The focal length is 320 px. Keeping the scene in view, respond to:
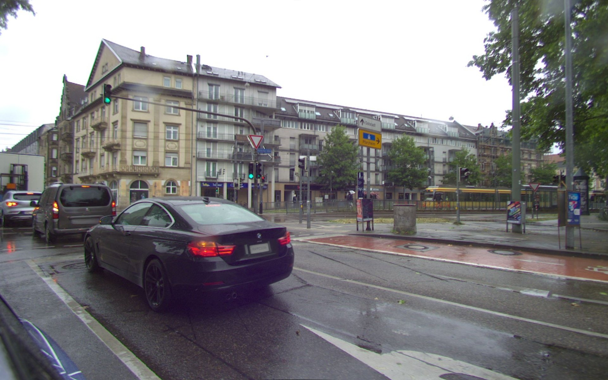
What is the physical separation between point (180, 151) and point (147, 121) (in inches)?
221

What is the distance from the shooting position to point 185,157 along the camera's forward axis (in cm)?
4408

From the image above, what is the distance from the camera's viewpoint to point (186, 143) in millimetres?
44243

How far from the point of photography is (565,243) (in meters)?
9.67

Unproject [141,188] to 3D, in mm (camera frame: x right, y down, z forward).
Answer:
(-20997, -3, 42000)

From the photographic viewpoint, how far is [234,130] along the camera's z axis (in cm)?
4735

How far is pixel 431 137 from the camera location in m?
69.2

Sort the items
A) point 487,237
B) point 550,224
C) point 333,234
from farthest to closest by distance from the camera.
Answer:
point 550,224 > point 333,234 > point 487,237

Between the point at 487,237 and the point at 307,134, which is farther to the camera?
the point at 307,134

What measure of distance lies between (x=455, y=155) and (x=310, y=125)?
33184 mm

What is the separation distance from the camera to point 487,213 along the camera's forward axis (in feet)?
123

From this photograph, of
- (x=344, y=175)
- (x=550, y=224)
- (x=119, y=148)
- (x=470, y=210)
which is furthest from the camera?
(x=344, y=175)

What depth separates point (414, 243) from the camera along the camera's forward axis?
10.2m

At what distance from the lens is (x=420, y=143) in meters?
68.0

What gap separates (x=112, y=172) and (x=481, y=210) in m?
47.7

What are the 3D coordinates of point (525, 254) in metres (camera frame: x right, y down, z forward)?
(5.96, 1.68, 8.33)

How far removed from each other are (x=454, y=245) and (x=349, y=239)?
329cm

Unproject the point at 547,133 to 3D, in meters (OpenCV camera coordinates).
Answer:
(14.86, -3.20, 18.88)

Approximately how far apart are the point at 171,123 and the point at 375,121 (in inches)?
1483

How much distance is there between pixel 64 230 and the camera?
29.9 ft

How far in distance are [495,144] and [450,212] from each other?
53.6m

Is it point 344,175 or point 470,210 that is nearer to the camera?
point 470,210
